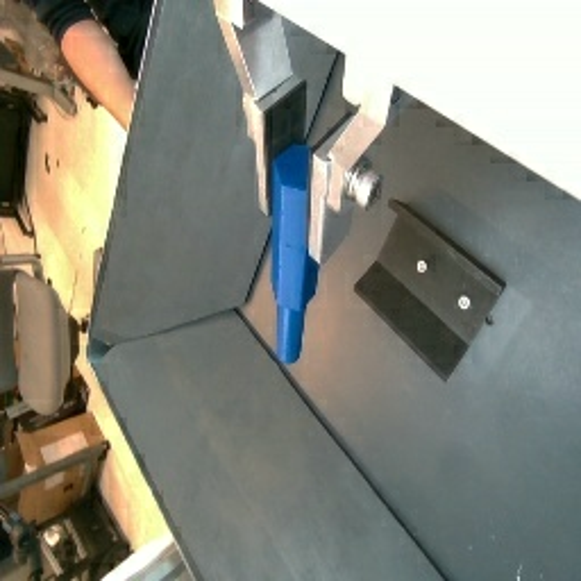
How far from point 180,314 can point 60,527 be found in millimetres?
2294

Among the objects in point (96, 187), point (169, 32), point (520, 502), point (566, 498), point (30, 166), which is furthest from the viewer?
point (30, 166)

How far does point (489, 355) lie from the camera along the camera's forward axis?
0.355 metres

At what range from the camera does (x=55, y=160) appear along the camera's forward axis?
7.900ft

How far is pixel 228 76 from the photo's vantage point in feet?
1.415

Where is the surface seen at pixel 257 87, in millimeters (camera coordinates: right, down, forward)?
(-9, -53, 122)

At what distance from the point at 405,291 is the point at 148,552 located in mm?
409

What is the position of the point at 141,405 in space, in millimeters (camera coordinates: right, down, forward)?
(-204, 124, 505)

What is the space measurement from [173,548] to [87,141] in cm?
217.4

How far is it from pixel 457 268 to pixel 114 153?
6.617ft

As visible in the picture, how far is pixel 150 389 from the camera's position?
513 mm

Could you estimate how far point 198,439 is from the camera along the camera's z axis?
47.6 centimetres

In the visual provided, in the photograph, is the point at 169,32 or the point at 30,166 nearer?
the point at 169,32

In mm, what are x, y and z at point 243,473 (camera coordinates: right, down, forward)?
(-51, 176, 451)

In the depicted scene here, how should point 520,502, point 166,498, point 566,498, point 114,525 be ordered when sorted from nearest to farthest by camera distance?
point 566,498, point 520,502, point 166,498, point 114,525

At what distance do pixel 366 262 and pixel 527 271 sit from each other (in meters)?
0.162

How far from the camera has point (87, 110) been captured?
6.914 feet

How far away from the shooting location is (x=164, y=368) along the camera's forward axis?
52.4cm

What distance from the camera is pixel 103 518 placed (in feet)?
7.410

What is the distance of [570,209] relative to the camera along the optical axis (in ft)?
1.022

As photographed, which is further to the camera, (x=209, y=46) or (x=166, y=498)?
(x=166, y=498)

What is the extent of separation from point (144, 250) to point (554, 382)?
497mm
